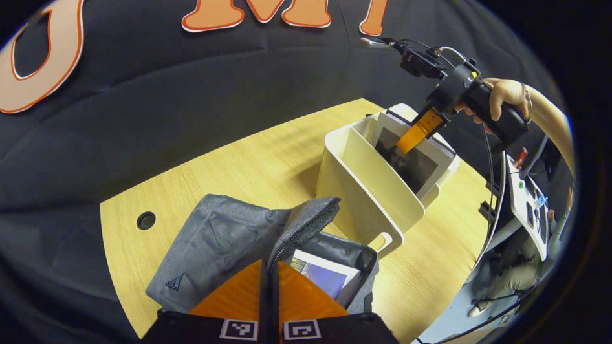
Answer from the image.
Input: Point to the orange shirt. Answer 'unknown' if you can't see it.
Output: unknown
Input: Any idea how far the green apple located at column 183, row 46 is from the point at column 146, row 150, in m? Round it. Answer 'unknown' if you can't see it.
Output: unknown
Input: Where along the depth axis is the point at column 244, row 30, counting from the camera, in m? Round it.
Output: Somewhere near 0.33 metres.
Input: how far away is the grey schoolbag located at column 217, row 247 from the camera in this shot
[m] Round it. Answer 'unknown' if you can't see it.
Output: 0.34 metres from the camera.
